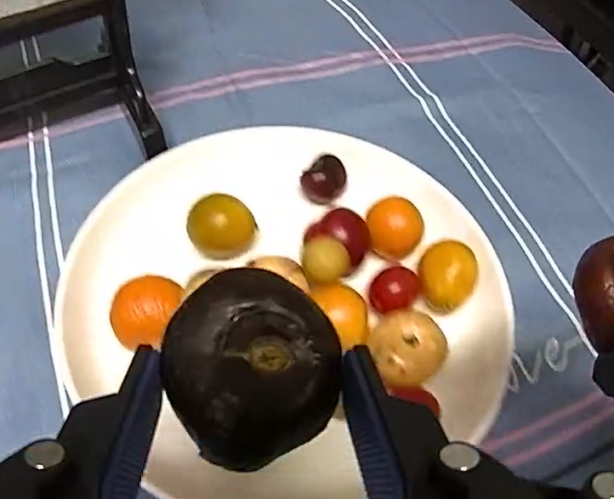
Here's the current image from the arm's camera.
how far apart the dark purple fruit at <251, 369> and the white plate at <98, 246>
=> 210 mm.
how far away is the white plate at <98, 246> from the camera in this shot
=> 290 mm.
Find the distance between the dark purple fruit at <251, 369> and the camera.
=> 113 mm.
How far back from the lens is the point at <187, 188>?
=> 330 mm.
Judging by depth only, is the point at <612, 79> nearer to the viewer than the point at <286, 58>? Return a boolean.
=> False
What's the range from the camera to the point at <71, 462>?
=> 75 mm.
